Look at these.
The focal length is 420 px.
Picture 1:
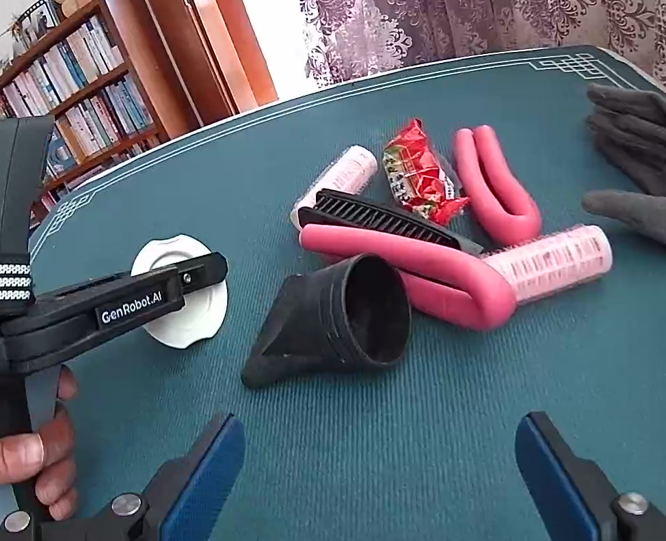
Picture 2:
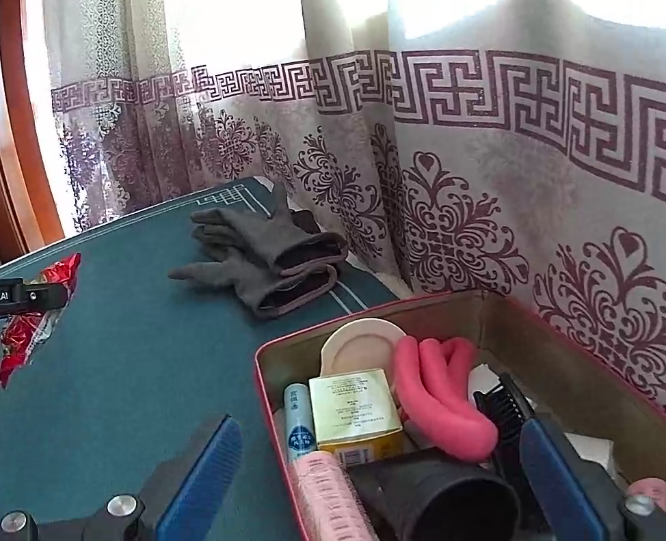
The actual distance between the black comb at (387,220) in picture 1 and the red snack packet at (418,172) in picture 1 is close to 5.2 centimetres.
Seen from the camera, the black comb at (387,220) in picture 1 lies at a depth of 22.1 centimetres.
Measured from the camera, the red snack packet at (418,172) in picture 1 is 25.2 centimetres away.
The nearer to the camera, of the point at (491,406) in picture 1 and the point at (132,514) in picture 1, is the point at (132,514) in picture 1.
